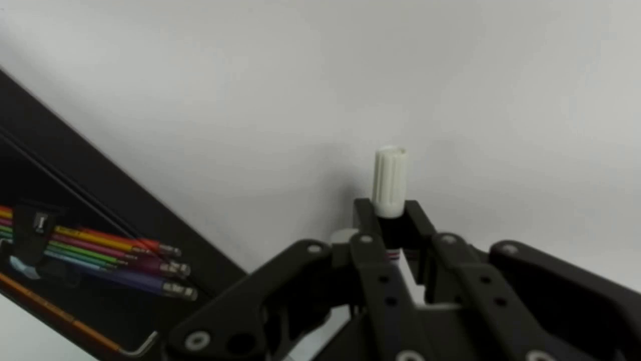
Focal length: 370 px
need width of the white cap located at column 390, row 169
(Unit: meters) 0.014 m
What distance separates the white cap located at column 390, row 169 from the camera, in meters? 0.157 m
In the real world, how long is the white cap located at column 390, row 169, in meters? 0.032 m
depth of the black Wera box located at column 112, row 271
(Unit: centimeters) 19.5 cm
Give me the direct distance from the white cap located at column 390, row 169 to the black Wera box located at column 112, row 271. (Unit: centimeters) 15.5 cm
